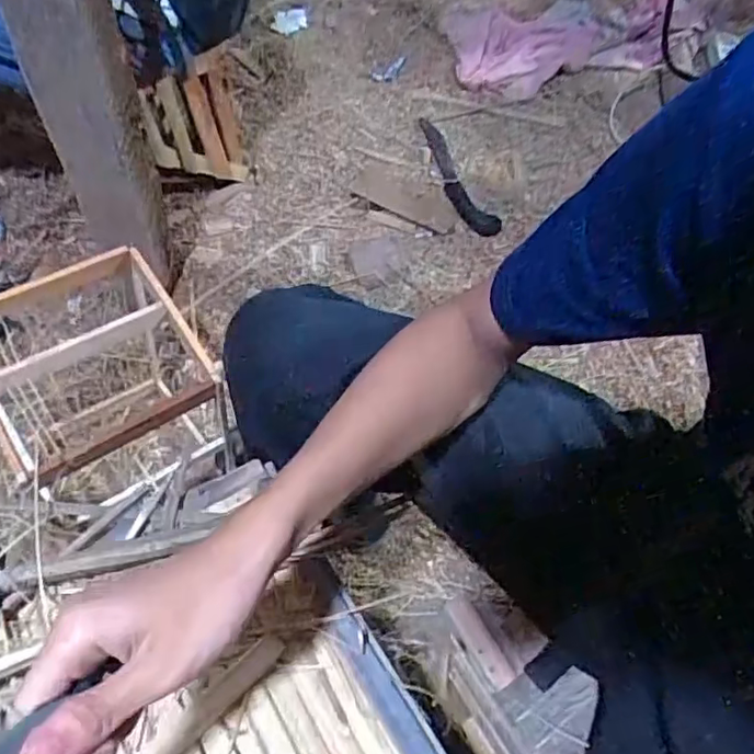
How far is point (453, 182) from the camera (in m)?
1.26
